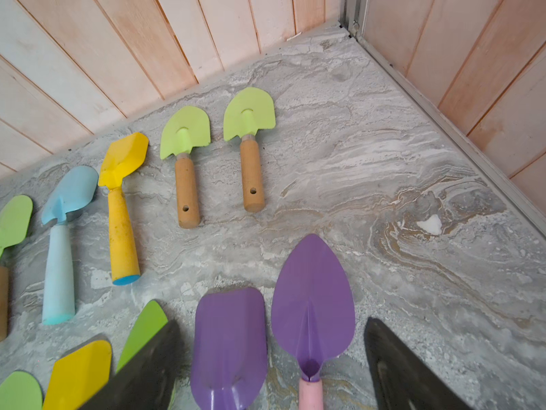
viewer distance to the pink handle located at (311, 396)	17.7 centimetres
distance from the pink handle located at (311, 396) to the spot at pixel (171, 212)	22.9 centimetres
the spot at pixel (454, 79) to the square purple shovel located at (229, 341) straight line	37.0 centimetres
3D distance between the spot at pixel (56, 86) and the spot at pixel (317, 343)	45.1 centimetres
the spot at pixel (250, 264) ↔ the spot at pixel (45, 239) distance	28.5 centimetres
